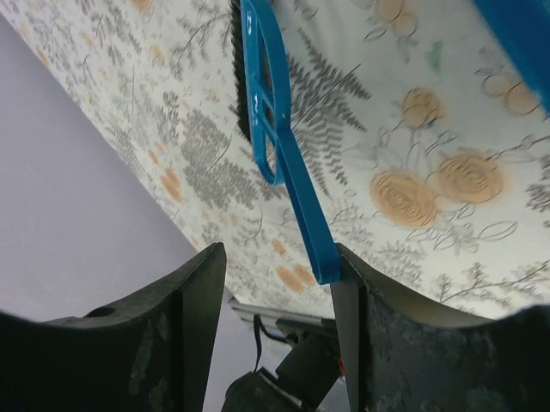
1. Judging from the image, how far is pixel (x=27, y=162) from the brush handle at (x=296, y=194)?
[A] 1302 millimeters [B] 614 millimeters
[B]
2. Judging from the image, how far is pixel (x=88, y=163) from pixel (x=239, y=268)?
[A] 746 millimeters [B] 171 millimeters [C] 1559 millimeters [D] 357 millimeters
[D]
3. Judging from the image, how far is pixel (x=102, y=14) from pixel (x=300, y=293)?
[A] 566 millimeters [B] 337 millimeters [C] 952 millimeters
[B]
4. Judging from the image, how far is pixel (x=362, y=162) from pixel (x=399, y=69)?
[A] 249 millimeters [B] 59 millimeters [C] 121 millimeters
[B]
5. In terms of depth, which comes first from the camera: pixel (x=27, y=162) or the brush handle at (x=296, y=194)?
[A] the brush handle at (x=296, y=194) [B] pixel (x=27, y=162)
[A]
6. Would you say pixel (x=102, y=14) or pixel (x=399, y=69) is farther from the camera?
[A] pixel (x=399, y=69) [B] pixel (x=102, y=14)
[B]
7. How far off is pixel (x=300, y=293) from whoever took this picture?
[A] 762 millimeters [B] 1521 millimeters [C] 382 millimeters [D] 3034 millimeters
[C]
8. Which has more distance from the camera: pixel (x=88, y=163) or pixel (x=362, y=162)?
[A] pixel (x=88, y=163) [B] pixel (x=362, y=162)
[A]
